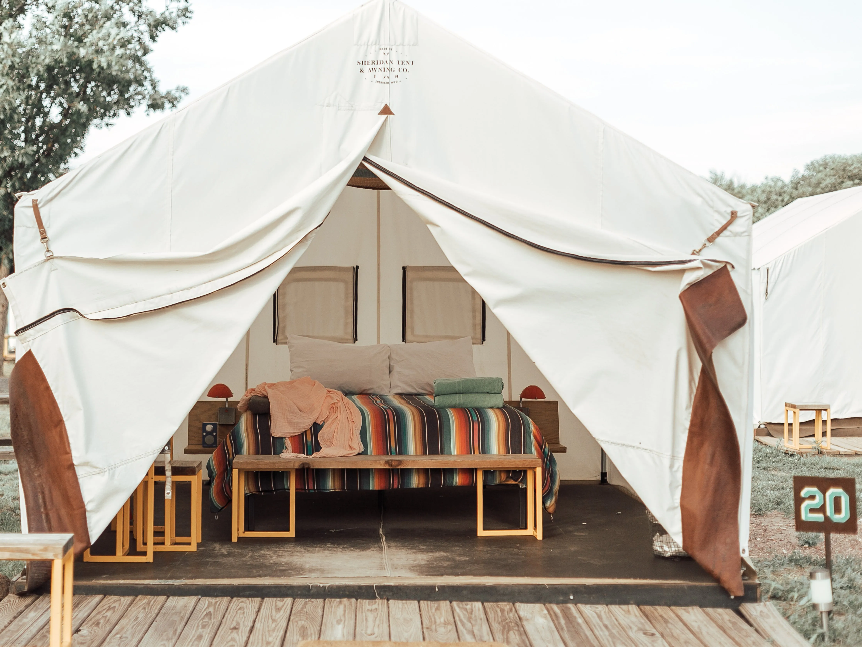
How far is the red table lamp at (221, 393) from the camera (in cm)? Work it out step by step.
Edge pixels: (207, 392), (229, 405)
Actual size ≈ 17.0 cm
Apparent size = √((229 - 207)² + (405 - 392)²) = 26 px
Focal length ≈ 820 px
Distance = focal length × actual size / apparent size = 820 × 17.0 / 26 = 536.2 cm
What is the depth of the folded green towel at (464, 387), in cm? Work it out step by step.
Edge pixels: (434, 387), (503, 385)
Actual size ≈ 38.3 cm
Apparent size = √((503 - 434)² + (387 - 385)²) = 69 px
Distance = focal length × actual size / apparent size = 820 × 38.3 / 69 = 455.2 cm
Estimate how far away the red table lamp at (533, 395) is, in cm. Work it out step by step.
Edge pixels: (518, 403), (545, 395)
Actual size ≈ 18.5 cm
Apparent size = √((545 - 518)² + (403 - 395)²) = 28 px
Distance = focal length × actual size / apparent size = 820 × 18.5 / 28 = 541.8 cm
